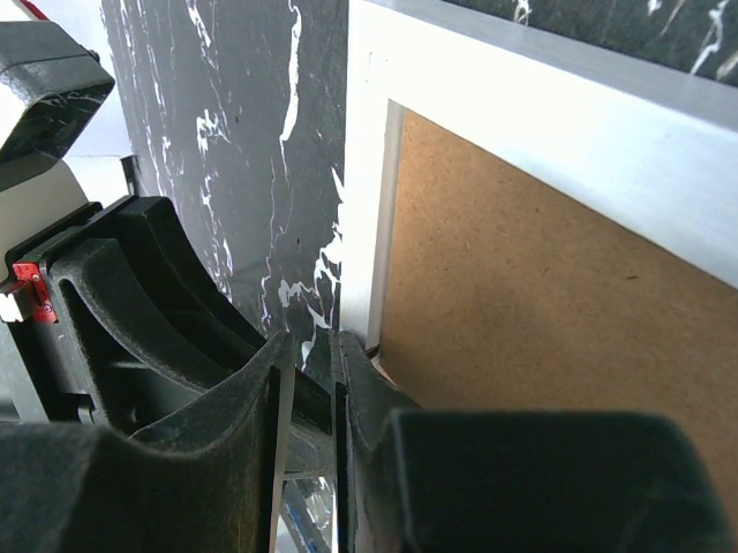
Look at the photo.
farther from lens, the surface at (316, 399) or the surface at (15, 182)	The surface at (316, 399)
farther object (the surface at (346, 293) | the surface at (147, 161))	The surface at (147, 161)
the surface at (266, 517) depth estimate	89 millimetres
